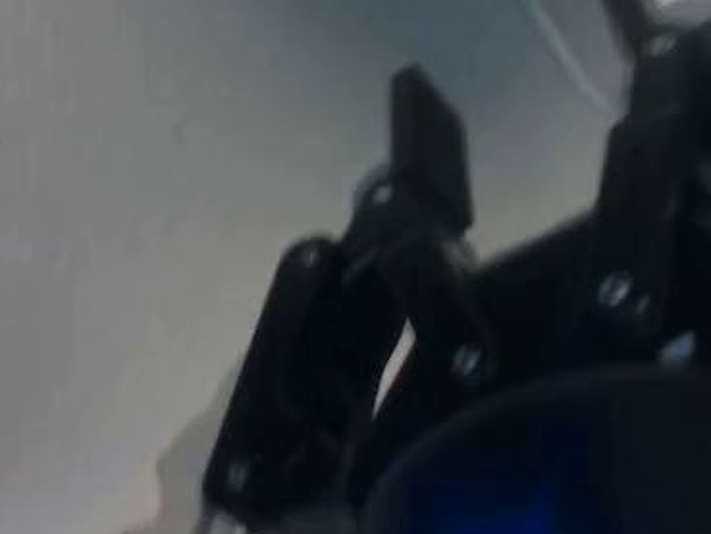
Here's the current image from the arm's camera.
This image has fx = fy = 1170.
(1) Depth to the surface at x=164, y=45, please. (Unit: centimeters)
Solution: That's 53.1 cm.
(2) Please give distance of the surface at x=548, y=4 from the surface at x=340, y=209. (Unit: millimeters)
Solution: 137 mm
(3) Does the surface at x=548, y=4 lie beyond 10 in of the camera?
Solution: Yes.
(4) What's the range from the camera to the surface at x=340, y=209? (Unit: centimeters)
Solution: 56.7 cm from the camera.
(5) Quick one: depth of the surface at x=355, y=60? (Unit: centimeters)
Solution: Estimated at 53.8 cm.
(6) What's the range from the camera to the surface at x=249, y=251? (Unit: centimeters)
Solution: 57.3 cm, roughly.
